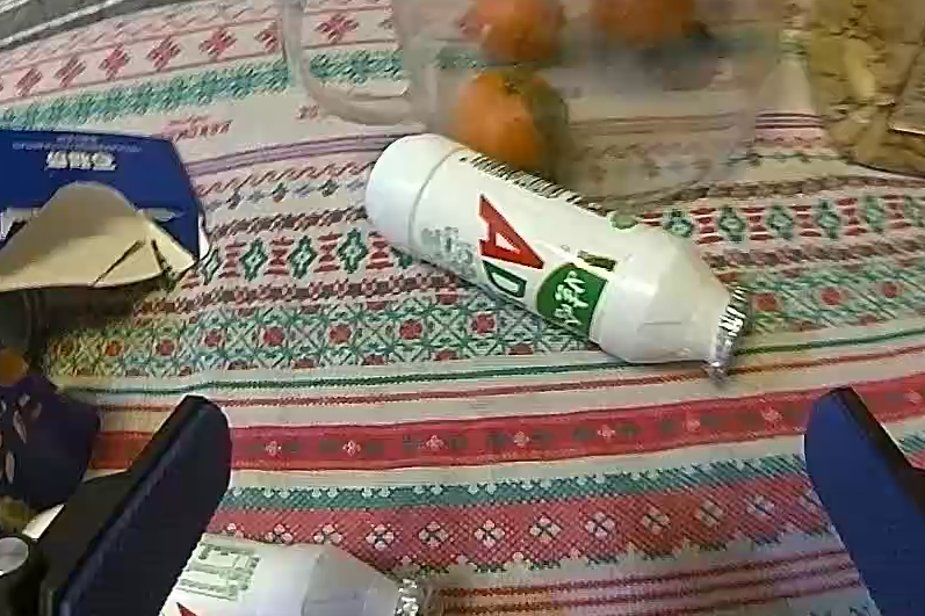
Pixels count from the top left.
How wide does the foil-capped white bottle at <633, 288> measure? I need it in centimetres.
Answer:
3.2 cm
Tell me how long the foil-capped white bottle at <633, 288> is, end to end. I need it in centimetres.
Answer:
11.6 cm.
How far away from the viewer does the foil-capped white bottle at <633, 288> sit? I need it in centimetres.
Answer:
Roughly 18.2 cm.
